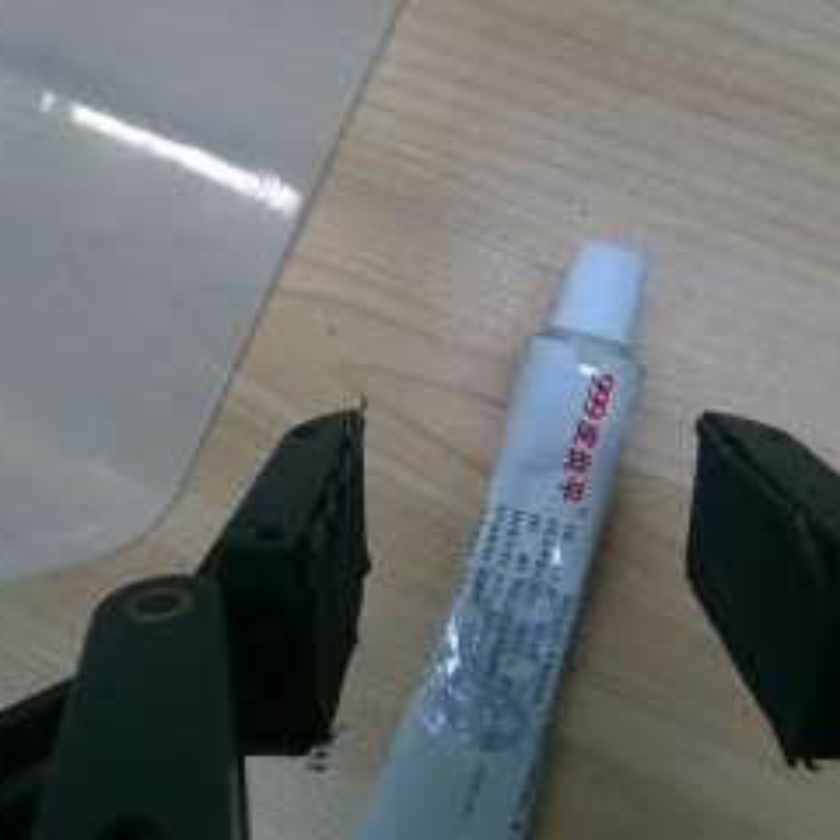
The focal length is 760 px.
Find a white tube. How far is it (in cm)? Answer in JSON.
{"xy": [456, 782], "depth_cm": 13.4}
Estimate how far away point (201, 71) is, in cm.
15.7
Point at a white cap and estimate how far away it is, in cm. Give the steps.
Position in the image: (596, 309)
Edges: (591, 333), (614, 245)
Size in the image = √((614 − 591)² + (333 − 245)²) = 91 px
Actual size ≈ 1.6 cm
Distance = focal length × actual size / size in the image = 760 × 1.6 / 91 = 13.4 cm
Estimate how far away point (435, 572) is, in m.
0.149
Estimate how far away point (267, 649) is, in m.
0.074
